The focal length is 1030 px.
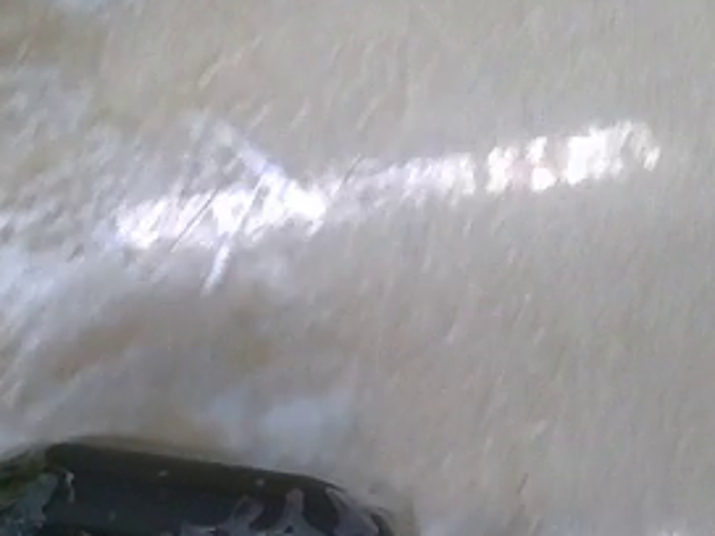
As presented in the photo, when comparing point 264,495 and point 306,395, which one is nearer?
point 264,495

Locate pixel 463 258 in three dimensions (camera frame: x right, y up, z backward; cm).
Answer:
(1.5, 0.1, -15.7)

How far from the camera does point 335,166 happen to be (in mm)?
155

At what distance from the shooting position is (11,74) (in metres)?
0.15

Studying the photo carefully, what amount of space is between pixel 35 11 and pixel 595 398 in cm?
10.1

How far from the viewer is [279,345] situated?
152 millimetres

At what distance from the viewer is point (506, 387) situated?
15.7 cm

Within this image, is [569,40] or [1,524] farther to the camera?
[569,40]

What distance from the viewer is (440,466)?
15.5 centimetres

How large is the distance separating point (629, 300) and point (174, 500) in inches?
3.03

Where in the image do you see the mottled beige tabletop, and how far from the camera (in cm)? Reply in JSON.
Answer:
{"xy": [553, 363], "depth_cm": 15.8}

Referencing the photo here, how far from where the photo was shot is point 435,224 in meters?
0.16

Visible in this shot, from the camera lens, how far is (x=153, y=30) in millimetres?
152

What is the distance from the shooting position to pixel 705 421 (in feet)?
0.53

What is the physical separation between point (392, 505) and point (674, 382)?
4.7 cm

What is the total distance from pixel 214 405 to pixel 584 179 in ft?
0.21

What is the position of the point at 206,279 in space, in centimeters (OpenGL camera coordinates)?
(-2.2, -0.2, -15.1)
